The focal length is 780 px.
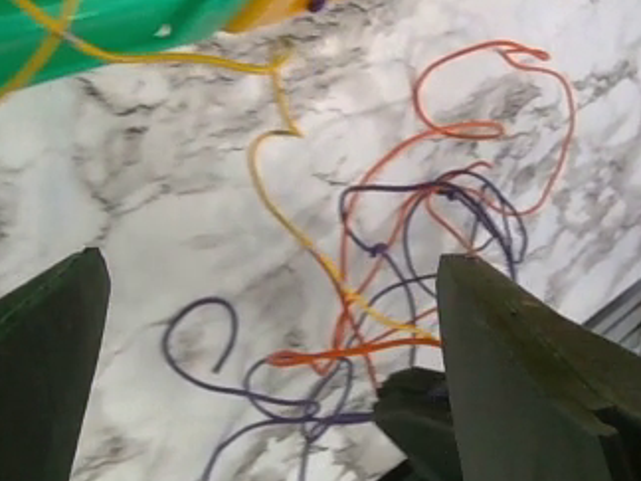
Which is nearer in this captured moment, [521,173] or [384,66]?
[384,66]

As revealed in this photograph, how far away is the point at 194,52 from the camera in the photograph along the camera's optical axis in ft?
0.773

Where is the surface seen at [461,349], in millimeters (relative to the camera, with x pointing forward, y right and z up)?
(131, 23, -18)

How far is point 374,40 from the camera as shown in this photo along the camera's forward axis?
11.83 inches

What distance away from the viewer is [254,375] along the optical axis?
31.9cm

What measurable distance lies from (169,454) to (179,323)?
0.183ft

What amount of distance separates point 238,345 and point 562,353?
21.9 cm

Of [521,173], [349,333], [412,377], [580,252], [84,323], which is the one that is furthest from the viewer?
[580,252]

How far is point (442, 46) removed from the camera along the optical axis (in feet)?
1.107

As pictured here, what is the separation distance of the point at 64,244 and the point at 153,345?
0.058 m

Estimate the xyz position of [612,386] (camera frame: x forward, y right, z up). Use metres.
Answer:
(0.085, 0.031, -0.016)

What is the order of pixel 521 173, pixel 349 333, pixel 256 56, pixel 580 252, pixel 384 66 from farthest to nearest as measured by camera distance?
pixel 580 252, pixel 521 173, pixel 349 333, pixel 384 66, pixel 256 56

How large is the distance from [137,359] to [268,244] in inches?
2.54

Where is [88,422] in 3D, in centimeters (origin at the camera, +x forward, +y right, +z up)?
(26.0, -7.7, -6.0)

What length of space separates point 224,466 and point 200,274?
9.6cm

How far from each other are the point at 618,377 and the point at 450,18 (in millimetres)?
270

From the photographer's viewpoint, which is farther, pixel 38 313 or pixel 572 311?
pixel 572 311

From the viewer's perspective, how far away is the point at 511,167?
0.431 metres

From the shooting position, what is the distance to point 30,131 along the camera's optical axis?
0.670 feet

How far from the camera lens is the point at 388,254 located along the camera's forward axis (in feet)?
1.199

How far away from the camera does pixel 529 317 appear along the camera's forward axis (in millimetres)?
109

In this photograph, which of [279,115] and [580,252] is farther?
[580,252]

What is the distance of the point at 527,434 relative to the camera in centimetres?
9.5
